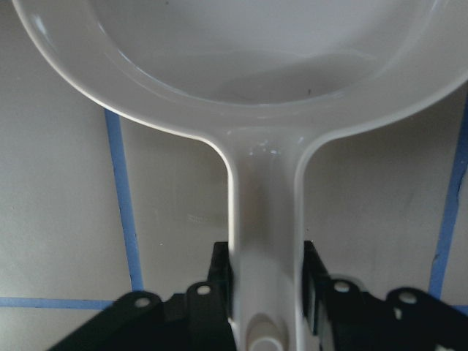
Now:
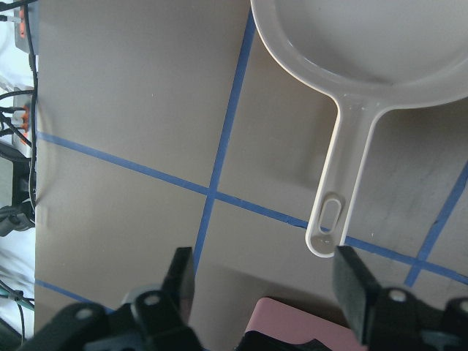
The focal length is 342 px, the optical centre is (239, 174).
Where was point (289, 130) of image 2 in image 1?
[209, 201]
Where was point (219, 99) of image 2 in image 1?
[101, 188]
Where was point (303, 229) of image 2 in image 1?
hidden
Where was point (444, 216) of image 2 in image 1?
[444, 246]
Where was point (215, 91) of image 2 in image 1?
[93, 180]
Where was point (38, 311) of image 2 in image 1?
out of view
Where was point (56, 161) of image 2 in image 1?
out of view
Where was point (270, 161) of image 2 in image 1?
[201, 246]
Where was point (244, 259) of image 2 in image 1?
out of view
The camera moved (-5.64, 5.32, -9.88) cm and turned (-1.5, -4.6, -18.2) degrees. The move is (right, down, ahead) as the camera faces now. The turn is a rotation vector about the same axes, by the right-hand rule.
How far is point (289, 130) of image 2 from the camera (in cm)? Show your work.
In image 1: (209, 201)
Lens distortion: small
With the camera's turn undone = (209, 201) rotated by (1.5, 4.6, 18.2) degrees = (231, 186)
Parallax in x = 231 - 289 = -58 px
Pixels from centre = 231 - 239 = -8 px
Depth = (focal length * move right - pixels from centre * move ahead) / parallax = (342 * (-5.64) - (-8) * (-9.88)) / (-58) = (-1928.88 - 79.04) / (-58) = -2007.92 / (-58) = 34.6 cm
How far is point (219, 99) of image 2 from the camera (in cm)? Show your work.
In image 1: (101, 188)
Lens distortion: small
With the camera's turn undone = (101, 188) rotated by (1.5, 4.6, 18.2) degrees = (135, 141)
Parallax in x = 135 - 219 = -84 px
Pixels from centre = 135 - 239 = -104 px
Depth = (focal length * move right - pixels from centre * move ahead) / parallax = (342 * (-5.64) - (-104) * (-9.88)) / (-84) = (-1928.88 - 1027.52) / (-84) = -2956.4 / (-84) = 35.2 cm
